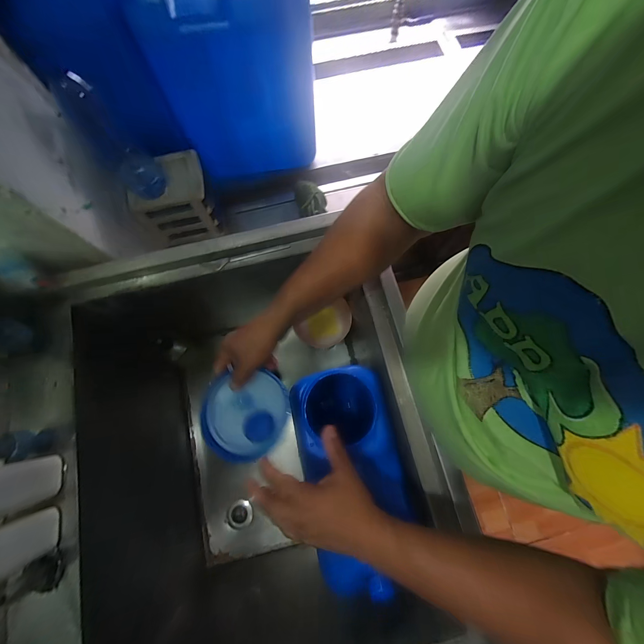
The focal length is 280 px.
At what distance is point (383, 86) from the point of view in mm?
1039

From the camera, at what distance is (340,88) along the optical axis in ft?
3.284

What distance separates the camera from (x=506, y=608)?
0.810ft

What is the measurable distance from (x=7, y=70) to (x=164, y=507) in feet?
3.005

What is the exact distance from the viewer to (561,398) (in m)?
0.209

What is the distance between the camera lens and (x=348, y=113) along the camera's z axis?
1.089 metres

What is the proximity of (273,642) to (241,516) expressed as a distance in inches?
13.03

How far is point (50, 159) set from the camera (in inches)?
17.57

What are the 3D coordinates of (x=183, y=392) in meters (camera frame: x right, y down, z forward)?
(-0.433, 0.220, 0.874)

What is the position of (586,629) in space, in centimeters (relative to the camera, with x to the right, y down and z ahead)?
(21.4, 24.9, 22.7)

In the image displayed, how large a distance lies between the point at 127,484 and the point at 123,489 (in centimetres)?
1.2

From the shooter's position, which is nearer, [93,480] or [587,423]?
[587,423]

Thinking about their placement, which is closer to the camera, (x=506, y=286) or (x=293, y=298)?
(x=506, y=286)

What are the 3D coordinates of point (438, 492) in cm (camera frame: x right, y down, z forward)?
(18.0, 26.2, 43.1)

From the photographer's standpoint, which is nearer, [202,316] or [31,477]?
[31,477]

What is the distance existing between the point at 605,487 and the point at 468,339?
14.0cm

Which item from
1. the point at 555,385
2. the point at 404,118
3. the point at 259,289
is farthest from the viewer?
the point at 404,118

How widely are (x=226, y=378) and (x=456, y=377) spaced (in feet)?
1.013

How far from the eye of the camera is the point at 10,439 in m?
0.394

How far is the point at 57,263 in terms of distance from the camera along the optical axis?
486 mm

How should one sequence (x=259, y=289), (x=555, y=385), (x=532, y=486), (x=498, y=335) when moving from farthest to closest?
(x=259, y=289), (x=532, y=486), (x=498, y=335), (x=555, y=385)

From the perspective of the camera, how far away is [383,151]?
124.1cm

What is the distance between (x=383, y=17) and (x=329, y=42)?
0.215 m
